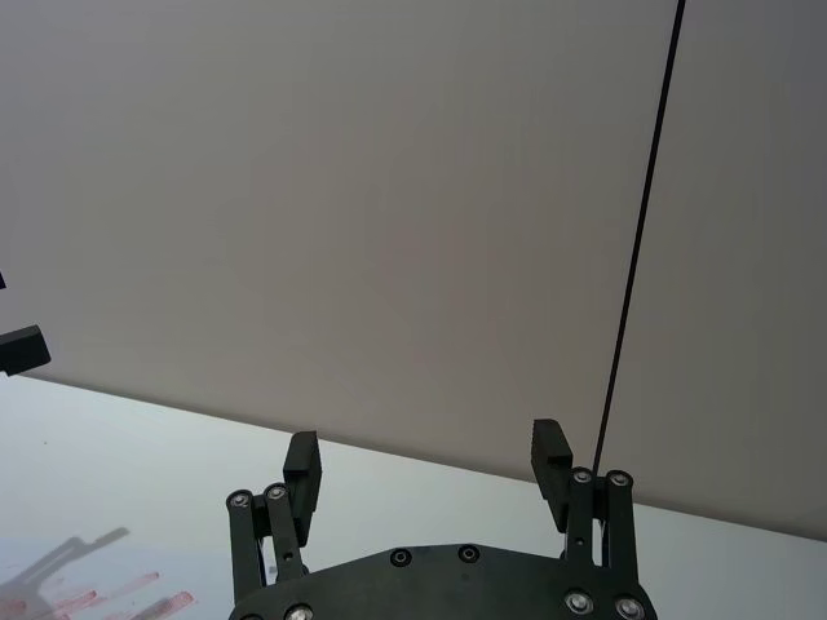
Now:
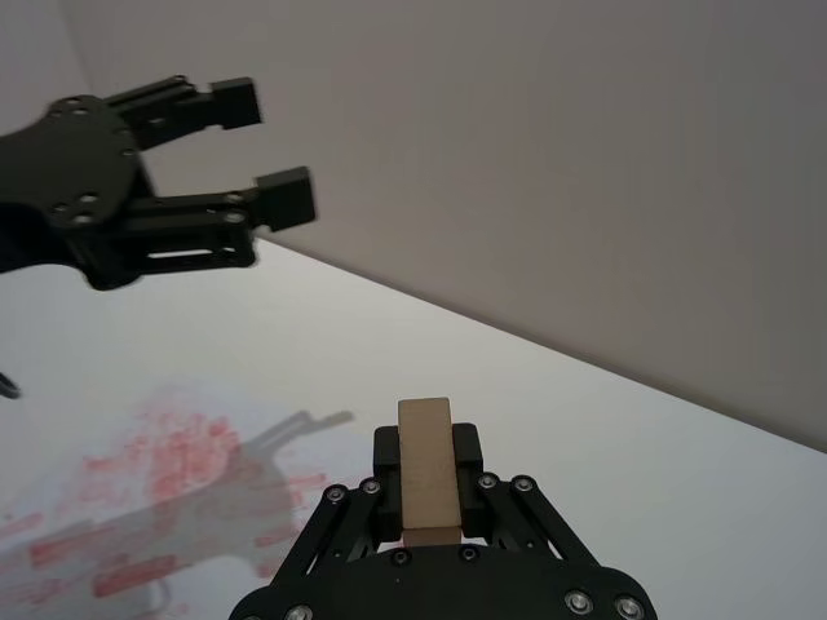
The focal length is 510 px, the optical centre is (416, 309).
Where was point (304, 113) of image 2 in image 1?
[67, 259]
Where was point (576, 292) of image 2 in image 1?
[325, 385]
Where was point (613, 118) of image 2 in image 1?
[322, 252]
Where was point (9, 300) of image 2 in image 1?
out of view
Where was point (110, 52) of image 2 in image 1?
out of view
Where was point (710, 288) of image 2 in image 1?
[413, 366]
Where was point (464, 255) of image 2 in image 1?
[231, 368]
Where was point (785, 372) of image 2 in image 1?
[473, 418]
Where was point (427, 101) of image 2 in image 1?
[181, 245]
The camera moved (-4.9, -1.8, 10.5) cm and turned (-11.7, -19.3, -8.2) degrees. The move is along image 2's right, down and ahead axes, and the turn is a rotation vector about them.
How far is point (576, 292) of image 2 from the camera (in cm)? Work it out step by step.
Same point in image 1: (325, 385)
Lens distortion: small
With the camera's turn undone = (325, 385) rotated by (11.7, 19.3, 8.2) degrees = (496, 278)
Disparity in x = 496 - 576 = -80 px
Pixels from centre = 496 - 416 = 80 px
Depth = (focal length * move right - pixels from centre * move ahead) / disparity = (510 * (-4.9) - 80 * 10.5) / (-80) = (-2499 - 840) / (-80) = -3339 / (-80) = 41.7 cm
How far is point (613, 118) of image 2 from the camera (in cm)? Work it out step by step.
Same point in image 1: (322, 252)
Lens distortion: small
With the camera's turn undone = (322, 252) rotated by (11.7, 19.3, 8.2) degrees = (513, 141)
Disparity in x = 513 - 613 = -100 px
Pixels from centre = 513 - 416 = 97 px
Depth = (focal length * move right - pixels from centre * move ahead) / disparity = (510 * (-4.9) - 97 * 10.5) / (-100) = (-2499 - 1018.5) / (-100) = -3517.5 / (-100) = 35.2 cm
